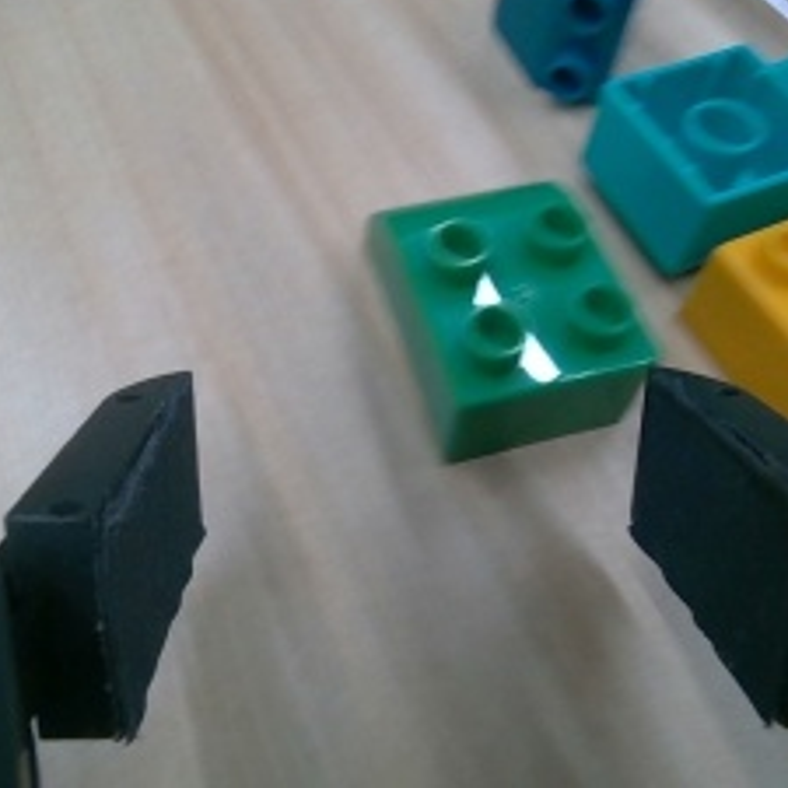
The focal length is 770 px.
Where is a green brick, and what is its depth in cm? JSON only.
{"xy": [523, 337], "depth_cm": 11.1}
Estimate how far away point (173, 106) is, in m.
0.162
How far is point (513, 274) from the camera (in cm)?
12.0
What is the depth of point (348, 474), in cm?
11.9
